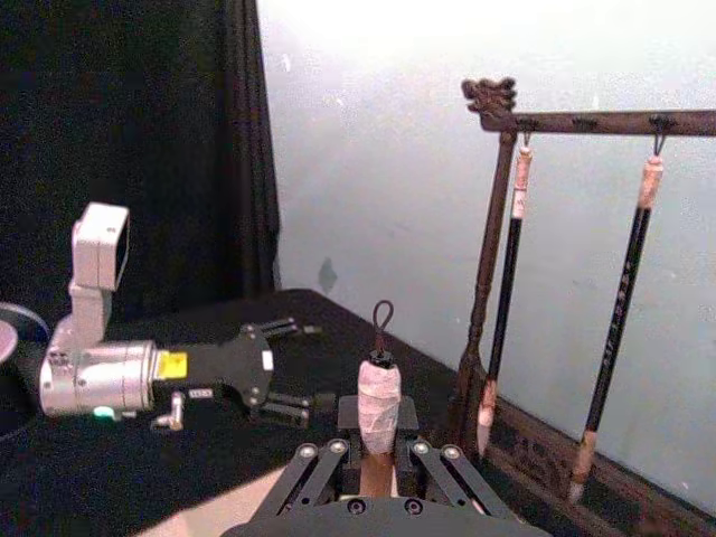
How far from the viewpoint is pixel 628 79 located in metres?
0.395

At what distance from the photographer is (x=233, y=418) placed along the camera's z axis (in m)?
0.516

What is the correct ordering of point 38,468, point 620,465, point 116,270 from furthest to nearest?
point 620,465 > point 38,468 > point 116,270

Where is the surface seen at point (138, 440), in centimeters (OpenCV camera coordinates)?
(-23.7, 18.7, 47.7)

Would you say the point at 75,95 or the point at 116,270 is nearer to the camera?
the point at 116,270

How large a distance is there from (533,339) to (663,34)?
1.071 feet

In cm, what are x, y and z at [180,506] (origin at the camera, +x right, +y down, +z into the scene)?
(-15.8, 21.5, 39.5)

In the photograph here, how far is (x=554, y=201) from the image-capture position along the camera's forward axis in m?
0.473

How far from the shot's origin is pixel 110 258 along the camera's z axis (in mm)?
262

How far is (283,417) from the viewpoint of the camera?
36.0 cm

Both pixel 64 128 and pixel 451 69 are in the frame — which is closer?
pixel 451 69

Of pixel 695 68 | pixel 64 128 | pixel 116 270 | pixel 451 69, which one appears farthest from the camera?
pixel 64 128

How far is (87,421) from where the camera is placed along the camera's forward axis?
50.6cm

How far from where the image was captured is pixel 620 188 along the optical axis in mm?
417

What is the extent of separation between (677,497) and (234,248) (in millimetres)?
872

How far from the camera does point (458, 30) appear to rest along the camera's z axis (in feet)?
1.740

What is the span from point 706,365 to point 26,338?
1.859 feet

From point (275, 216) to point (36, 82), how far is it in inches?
18.90

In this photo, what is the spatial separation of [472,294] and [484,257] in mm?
240

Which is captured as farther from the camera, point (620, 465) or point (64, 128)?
point (64, 128)

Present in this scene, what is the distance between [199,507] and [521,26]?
0.575 metres

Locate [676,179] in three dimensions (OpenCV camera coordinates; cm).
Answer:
(27.9, -7.8, 37.9)

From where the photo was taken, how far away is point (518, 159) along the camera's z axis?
309 millimetres
